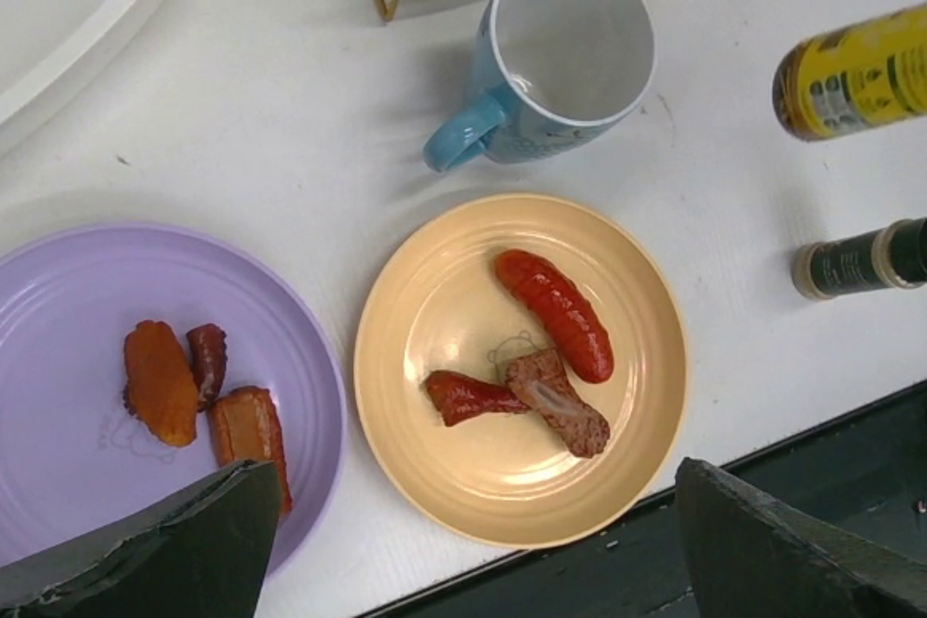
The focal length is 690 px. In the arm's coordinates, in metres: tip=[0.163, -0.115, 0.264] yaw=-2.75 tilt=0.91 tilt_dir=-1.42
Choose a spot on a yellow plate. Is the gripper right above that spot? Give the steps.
Yellow plate: pixel (488, 473)
Going straight down, the gripper lands at: (353, 423)
Error right in the image ≈ 0.075 m
Error up in the image ≈ -0.030 m
Image right, in the arm's axes = (cos(yaw), sin(yaw)) = (cos(-2.75), sin(-2.75)) = (-0.924, -0.382)
Image up, in the arm's axes = (-sin(yaw), cos(yaw)) = (0.382, -0.924)
Move = error right × image right + error up × image up = 0.075 × (-0.924, -0.382) + (-0.030) × (0.382, -0.924) = (-0.081, -0.001) m
Target = tip + move = (0.163, -0.115) + (-0.081, -0.001) = (0.082, -0.116) m
Length of the move = √((-0.081)² + (-0.001)²) = 0.081 m
Lined up (within 0.02 m)? 0.081 ≥ 0.02, so no
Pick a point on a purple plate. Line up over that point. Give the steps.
Purple plate: pixel (37, 462)
Going straight down, the gripper lands at: (353, 423)
Error right in the image ≈ -0.157 m
Error up in the image ≈ -0.018 m
Image right, in the arm's axes = (cos(yaw), sin(yaw)) = (cos(-2.75), sin(-2.75)) = (-0.924, -0.382)
Image up, in the arm's axes = (-sin(yaw), cos(yaw)) = (0.382, -0.924)
Move = error right × image right + error up × image up = -0.157 × (-0.924, -0.382) + (-0.018) × (0.382, -0.924) = (0.138, 0.077) m
Target = tip + move = (0.163, -0.115) + (0.138, 0.077) = (0.301, -0.038) m
Length of the move = √(0.138² + 0.077²) = 0.158 m
Lined up before the move (within 0.02 m)? 0.158 ≥ 0.02, so no
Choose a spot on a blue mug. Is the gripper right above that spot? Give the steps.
Blue mug: pixel (563, 59)
Going straight down, the gripper lands at: (353, 423)
Error right in the image ≈ 0.107 m
Error up in the image ≈ 0.198 m
Image right, in the arm's axes = (cos(yaw), sin(yaw)) = (cos(-2.75), sin(-2.75)) = (-0.924, -0.382)
Image up, in the arm's axes = (-sin(yaw), cos(yaw)) = (0.382, -0.924)
Move = error right × image right + error up × image up = 0.107 × (-0.924, -0.382) + 0.198 × (0.382, -0.924) = (-0.023, -0.224) m
Target = tip + move = (0.163, -0.115) + (-0.023, -0.224) = (0.140, -0.339) m
Length of the move = √((-0.023)² + (-0.224)²) = 0.225 m
Lined up (within 0.02 m)? 0.225 ≥ 0.02, so no
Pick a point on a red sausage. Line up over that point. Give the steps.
Red sausage: pixel (529, 277)
Going straight down, the gripper lands at: (353, 423)
Error right in the image ≈ 0.094 m
Error up in the image ≈ 0.081 m
Image right, in the arm's axes = (cos(yaw), sin(yaw)) = (cos(-2.75), sin(-2.75)) = (-0.924, -0.382)
Image up, in the arm's axes = (-sin(yaw), cos(yaw)) = (0.382, -0.924)
Move = error right × image right + error up × image up = 0.094 × (-0.924, -0.382) + 0.081 × (0.382, -0.924) = (-0.056, -0.111) m
Target = tip + move = (0.163, -0.115) + (-0.056, -0.111) = (0.107, -0.226) m
Length of the move = √((-0.056)² + (-0.111)²) = 0.124 m
Lined up before the move (within 0.02 m)? 0.124 ≥ 0.02, so no
